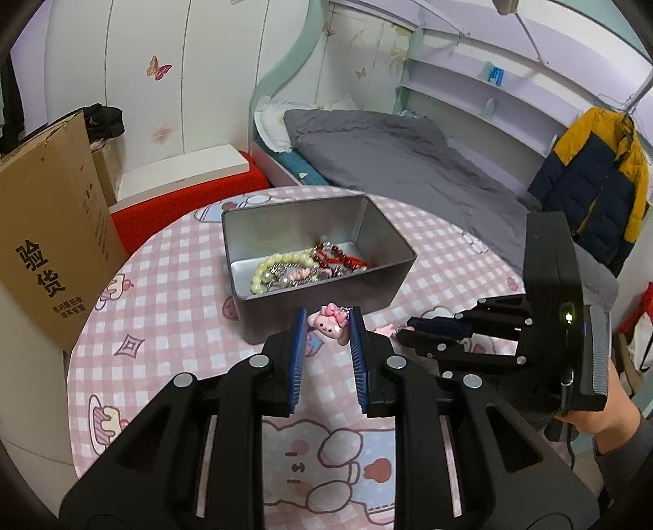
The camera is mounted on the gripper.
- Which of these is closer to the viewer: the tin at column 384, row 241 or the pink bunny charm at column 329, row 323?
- The pink bunny charm.
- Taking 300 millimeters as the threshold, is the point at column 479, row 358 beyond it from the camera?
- No.
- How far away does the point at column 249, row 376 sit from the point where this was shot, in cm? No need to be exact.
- About 7 centimeters.
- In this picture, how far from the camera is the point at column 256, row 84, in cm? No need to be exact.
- About 108 centimeters.
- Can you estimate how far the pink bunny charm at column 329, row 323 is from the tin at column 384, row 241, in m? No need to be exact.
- About 0.13 meters.
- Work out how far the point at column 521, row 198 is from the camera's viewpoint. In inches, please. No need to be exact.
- About 44 inches.
